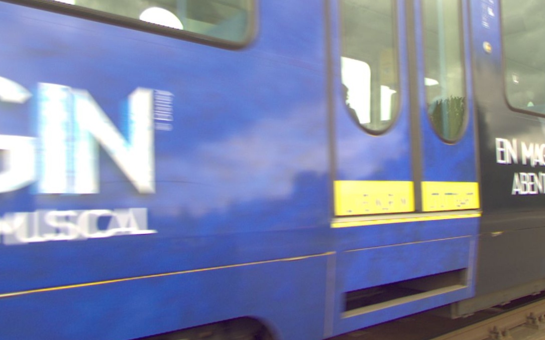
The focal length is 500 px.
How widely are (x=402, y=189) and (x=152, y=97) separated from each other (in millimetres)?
1573

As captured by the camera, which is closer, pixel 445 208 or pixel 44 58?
pixel 44 58

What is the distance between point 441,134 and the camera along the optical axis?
320 centimetres

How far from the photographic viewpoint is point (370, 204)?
272 centimetres

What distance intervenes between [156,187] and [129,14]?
63 centimetres

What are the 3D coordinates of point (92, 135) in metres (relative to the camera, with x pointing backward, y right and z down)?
(-1.80, -0.64, -0.12)

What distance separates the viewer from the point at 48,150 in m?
1.67

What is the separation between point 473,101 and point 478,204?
680mm

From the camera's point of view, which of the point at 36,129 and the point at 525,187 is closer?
the point at 36,129

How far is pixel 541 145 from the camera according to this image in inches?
160

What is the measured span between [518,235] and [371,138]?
1.81m

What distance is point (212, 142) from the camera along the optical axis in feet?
6.72

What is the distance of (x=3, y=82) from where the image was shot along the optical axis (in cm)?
164

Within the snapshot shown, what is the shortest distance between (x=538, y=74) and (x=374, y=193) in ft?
24.9

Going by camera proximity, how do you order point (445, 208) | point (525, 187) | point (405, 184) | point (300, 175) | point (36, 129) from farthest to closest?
point (525, 187) → point (445, 208) → point (405, 184) → point (300, 175) → point (36, 129)

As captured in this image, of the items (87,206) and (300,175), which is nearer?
(87,206)

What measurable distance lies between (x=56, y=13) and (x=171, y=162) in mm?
627

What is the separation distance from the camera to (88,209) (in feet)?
5.71

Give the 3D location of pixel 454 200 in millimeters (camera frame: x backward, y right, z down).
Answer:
(-3171, 1174, 188)

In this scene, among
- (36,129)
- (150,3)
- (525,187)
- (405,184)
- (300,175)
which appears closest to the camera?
(36,129)

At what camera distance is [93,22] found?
1.81m

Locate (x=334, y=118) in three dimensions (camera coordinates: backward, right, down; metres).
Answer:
(-2.59, 0.32, -0.26)

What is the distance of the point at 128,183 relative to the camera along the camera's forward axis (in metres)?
1.82
